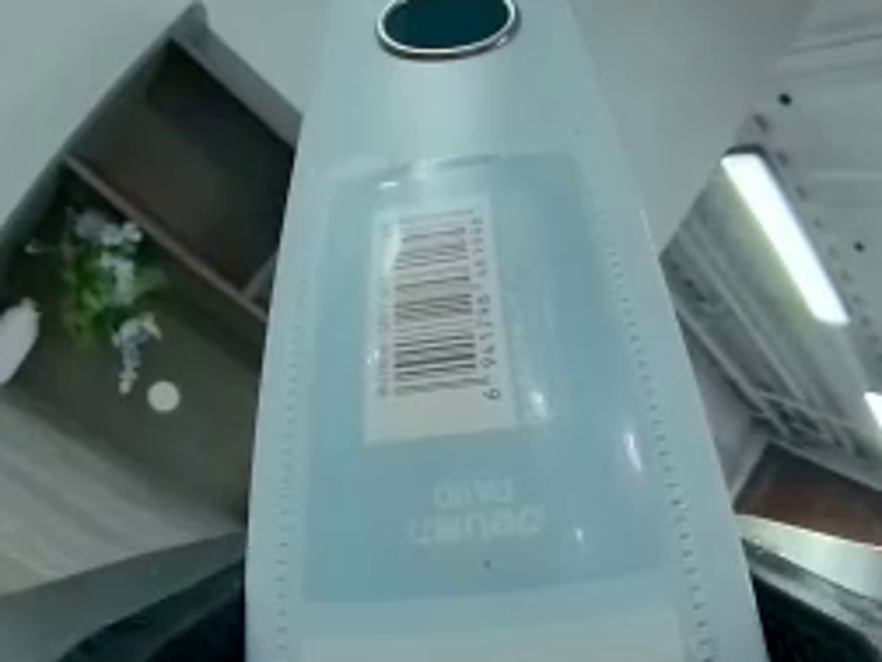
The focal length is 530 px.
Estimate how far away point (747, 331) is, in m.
3.889
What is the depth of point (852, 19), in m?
1.577
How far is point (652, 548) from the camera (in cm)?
6.6
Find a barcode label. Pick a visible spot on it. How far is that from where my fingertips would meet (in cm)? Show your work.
Where the fingertips would meet: pixel (529, 507), depth: about 11.0 cm
Barcode label: pixel (432, 323), depth: about 8.9 cm
Forward = object depth - fingertip depth = 8.9 - 11.0 = -2.1 cm
Right of the fingertips: about -1.8 cm
Down from the fingertips: about -4.3 cm
Total distance = sqrt(forward^2 + right^2 + down^2) = sqrt((-2.1)^2 + (-1.8)^2 + (-4.3)^2) = 5.1 cm
